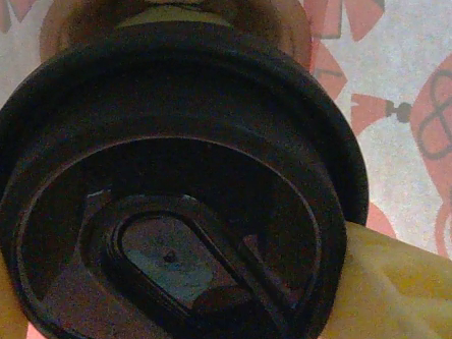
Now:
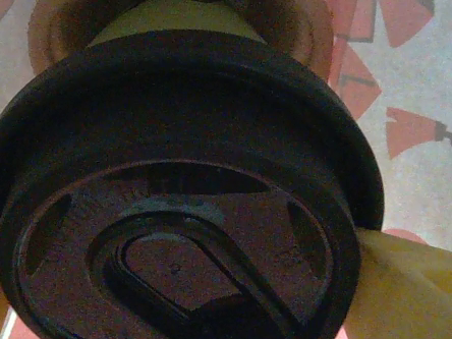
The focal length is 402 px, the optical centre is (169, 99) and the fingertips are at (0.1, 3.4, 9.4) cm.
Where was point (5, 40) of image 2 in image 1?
[25, 39]
